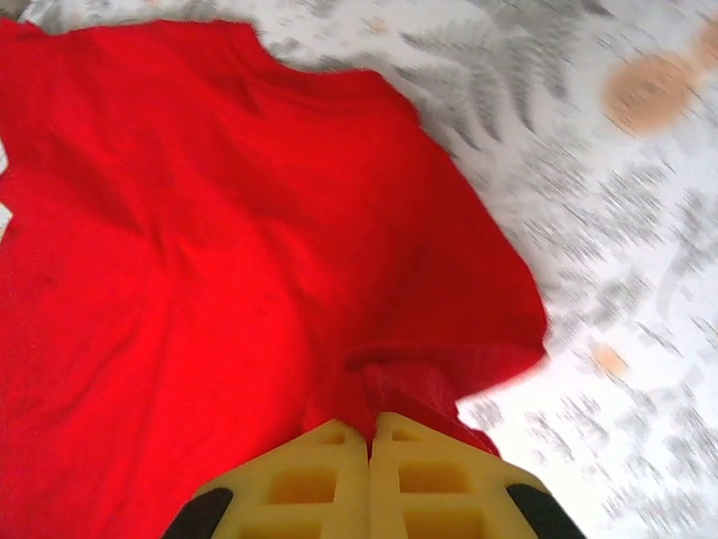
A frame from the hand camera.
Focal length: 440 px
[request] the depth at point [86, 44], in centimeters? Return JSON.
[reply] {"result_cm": 36.2}
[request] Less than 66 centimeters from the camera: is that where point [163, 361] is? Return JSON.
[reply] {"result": true}
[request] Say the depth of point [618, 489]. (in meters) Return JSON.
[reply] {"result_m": 0.236}
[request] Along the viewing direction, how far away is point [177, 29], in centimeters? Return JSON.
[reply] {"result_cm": 32.5}
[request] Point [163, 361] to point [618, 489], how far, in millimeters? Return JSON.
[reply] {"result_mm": 330}
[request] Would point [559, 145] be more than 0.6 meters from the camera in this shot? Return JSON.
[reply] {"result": false}
